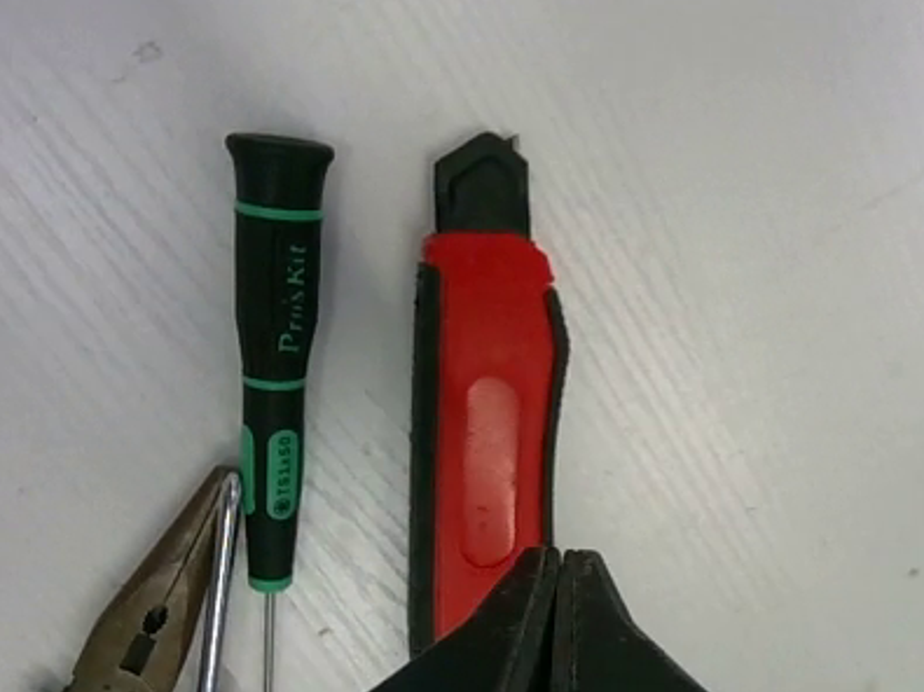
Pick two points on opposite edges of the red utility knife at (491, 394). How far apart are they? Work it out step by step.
Actual size ≈ 3.1 cm
Opposite edges: (415, 393), (560, 396)
Size in the image = sqrt((560 - 415)^2 + (396 - 393)^2) = 145 px
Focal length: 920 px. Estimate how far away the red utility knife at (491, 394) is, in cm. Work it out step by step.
Distance = focal length * actual size / size in the image = 920 * 3.1 / 145 = 19.7 cm
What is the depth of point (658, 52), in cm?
19.6
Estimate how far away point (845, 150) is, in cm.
21.3
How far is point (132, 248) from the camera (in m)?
0.18
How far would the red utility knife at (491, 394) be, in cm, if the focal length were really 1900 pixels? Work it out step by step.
Distance = focal length * actual size / size in the image = 1900 * 3.1 / 145 = 40.6 cm
